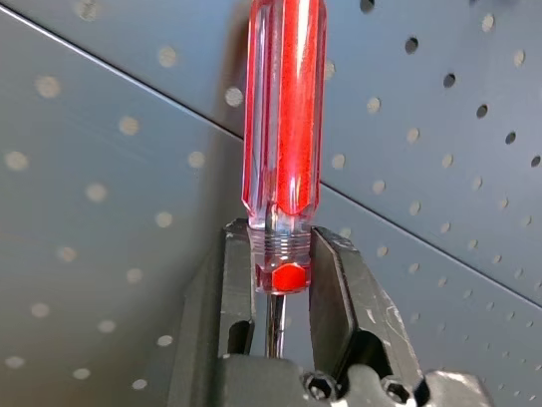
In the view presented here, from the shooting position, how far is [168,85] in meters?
0.130

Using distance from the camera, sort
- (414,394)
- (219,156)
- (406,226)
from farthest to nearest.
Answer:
(406,226)
(219,156)
(414,394)

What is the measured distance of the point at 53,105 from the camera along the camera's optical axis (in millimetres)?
119

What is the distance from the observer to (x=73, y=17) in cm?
11.4

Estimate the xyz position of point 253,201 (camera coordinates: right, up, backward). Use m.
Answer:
(-0.006, 0.001, -0.120)

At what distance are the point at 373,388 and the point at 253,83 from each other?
0.288ft

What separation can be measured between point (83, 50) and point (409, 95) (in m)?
0.125

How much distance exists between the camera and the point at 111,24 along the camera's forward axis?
11.9cm

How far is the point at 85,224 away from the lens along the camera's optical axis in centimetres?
13.4

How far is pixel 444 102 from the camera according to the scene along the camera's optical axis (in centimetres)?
17.5

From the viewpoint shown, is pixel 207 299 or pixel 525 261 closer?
pixel 207 299

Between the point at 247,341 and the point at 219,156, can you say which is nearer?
the point at 247,341

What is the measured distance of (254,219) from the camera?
120 mm

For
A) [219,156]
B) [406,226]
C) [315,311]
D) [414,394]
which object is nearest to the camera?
[414,394]

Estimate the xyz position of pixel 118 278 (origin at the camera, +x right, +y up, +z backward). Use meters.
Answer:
(-0.058, -0.028, -0.144)

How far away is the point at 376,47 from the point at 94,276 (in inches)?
5.39

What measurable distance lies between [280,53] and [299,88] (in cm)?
1.1

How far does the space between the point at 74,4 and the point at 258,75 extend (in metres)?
0.058

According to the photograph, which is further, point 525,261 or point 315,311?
point 525,261

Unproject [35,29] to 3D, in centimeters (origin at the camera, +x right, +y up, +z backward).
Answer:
(-6.8, 5.0, -11.2)

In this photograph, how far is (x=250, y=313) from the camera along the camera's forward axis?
0.265 feet

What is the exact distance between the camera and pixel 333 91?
15.4 centimetres

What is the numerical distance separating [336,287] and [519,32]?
15.6 cm
